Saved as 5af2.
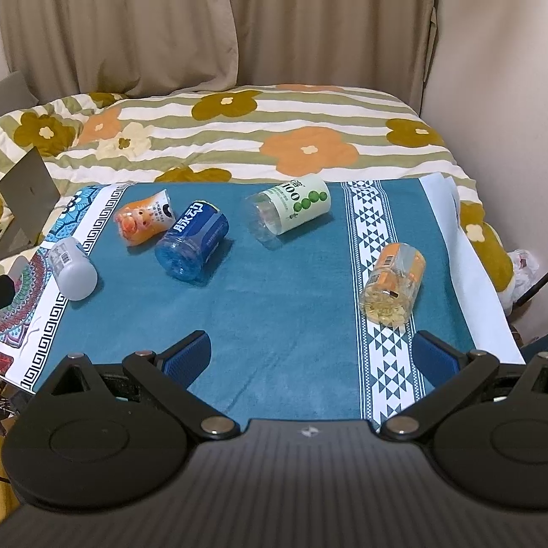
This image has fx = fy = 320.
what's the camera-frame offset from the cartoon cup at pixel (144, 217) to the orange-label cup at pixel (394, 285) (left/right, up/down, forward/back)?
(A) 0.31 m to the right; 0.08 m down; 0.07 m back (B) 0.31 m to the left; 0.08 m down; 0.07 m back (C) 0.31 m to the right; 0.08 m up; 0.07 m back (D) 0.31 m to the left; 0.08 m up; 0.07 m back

(A) 0.31 m to the right; 0.08 m down; 0.07 m back

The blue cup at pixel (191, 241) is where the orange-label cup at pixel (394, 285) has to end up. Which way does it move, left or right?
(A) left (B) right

(A) left

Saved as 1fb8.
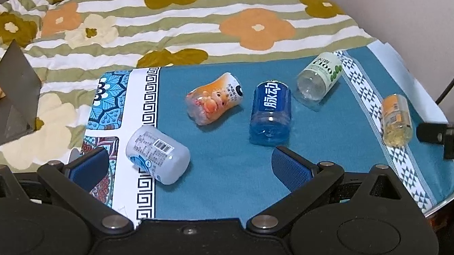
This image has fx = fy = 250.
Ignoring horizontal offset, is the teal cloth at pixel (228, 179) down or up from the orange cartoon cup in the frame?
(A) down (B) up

(A) down

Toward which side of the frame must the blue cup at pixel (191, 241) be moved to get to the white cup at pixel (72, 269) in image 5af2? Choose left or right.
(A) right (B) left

(B) left

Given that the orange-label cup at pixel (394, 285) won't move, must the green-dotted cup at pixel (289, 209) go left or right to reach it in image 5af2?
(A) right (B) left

(A) right

